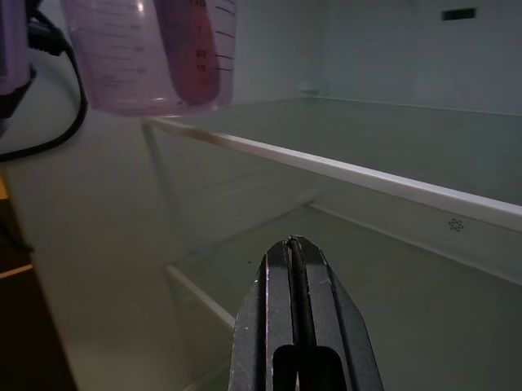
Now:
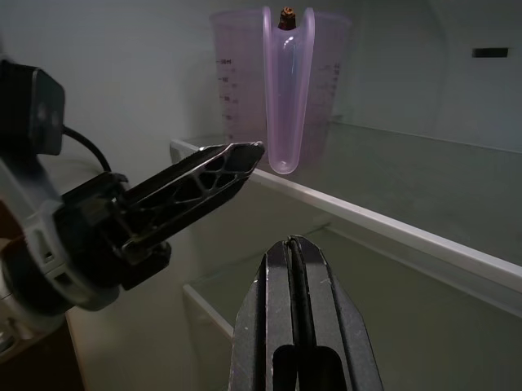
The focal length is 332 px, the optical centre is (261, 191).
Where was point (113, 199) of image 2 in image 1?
moved
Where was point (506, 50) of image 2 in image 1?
[472, 10]
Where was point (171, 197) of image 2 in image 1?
moved
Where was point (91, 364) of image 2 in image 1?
[77, 350]
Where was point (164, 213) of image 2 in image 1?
moved
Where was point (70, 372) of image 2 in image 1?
[56, 360]
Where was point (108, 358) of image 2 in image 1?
[94, 343]
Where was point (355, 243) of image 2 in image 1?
[338, 216]
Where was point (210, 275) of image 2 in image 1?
[193, 255]
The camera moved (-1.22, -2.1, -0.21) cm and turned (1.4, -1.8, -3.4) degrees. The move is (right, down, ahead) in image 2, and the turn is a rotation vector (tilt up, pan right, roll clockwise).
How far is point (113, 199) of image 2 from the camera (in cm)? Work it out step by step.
Same point in image 1: it moved, so can't triangulate
Estimated depth ≈ 16.1 cm
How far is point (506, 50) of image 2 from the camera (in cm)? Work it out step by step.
Same point in image 1: (472, 10)
Lens distortion: small
Corrected for the turn = (472, 10) rotated by (-1.4, 1.8, 3.4) degrees = (494, 30)
Disparity in y = 30 - 50 = -20 px
Pixels from centre = 30 - 191 = -161 px
Depth = (focal length × move down - pixels from centre × move ahead) / disparity = (332 × (-2.1) - (-161) × (-0.21)) / (-20) = (-697.2 - 33.81) / (-20) = -731.01 / (-20) = 36.6 cm
